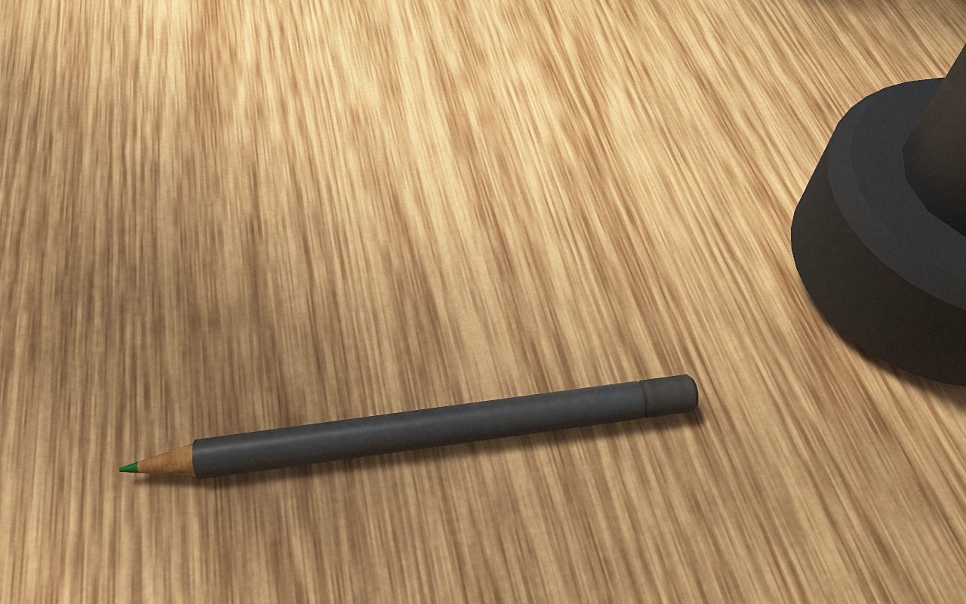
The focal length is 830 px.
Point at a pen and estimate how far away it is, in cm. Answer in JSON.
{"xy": [424, 428], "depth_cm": 18.1}
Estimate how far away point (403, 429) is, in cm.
18.1
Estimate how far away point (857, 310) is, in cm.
19.2
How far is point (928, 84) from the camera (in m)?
0.203
